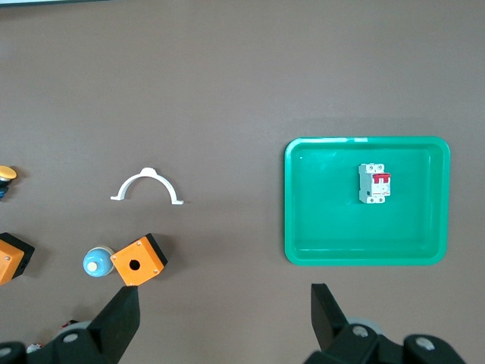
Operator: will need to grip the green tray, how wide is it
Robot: About 32.8 centimetres.
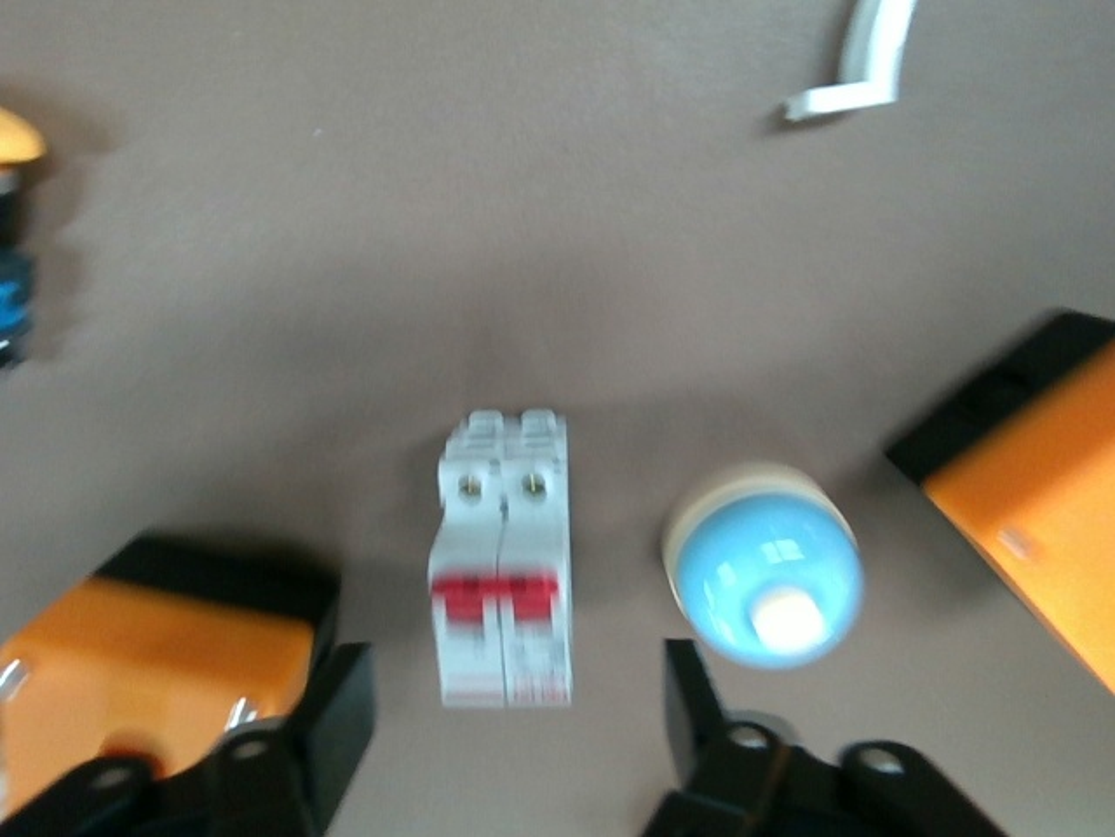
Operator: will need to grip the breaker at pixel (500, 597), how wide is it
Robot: About 3.5 centimetres.
